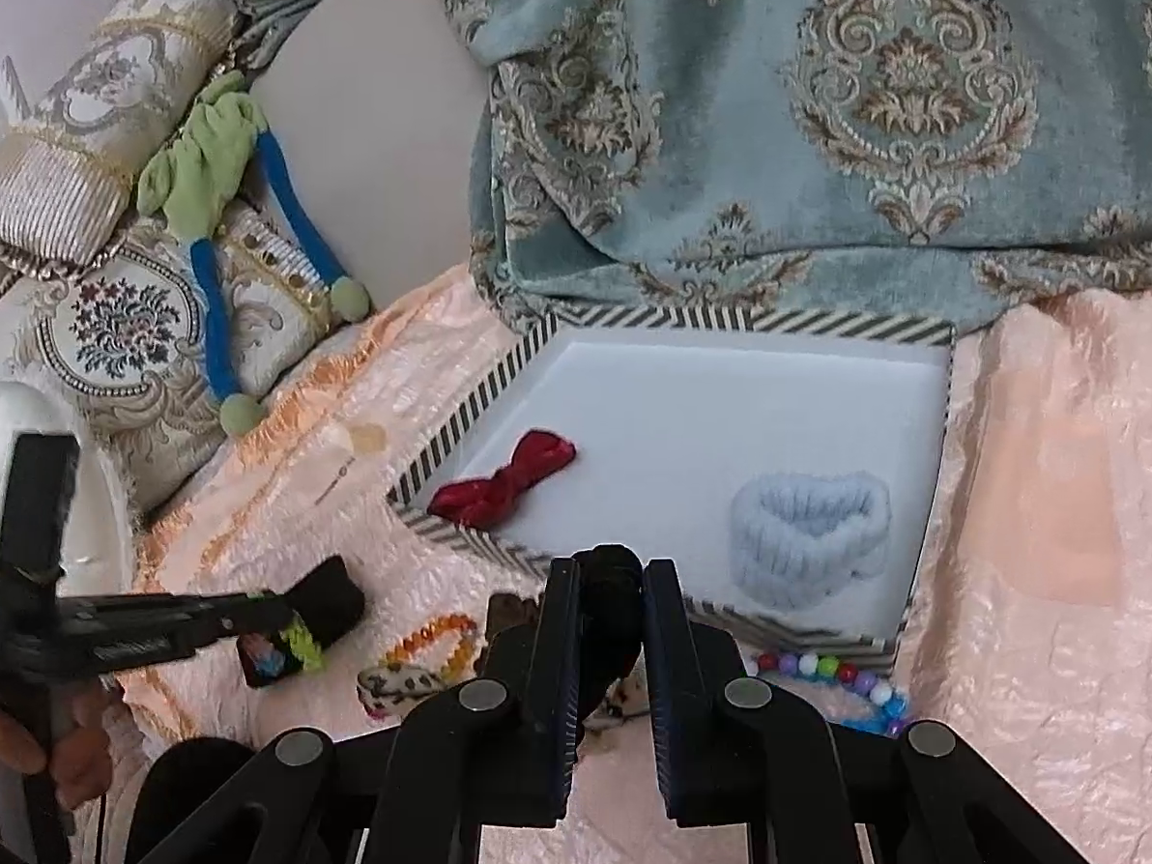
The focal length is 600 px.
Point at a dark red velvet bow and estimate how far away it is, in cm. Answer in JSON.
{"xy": [473, 503], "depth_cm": 37.8}
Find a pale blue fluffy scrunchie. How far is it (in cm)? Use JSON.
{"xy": [799, 533], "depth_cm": 24.5}
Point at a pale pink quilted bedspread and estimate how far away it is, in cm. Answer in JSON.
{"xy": [1101, 516], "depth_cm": 22.5}
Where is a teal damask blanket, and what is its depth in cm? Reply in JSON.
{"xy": [902, 27], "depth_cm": 34.6}
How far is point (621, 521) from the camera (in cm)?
35.2
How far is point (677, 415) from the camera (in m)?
0.405
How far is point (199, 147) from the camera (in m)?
0.738
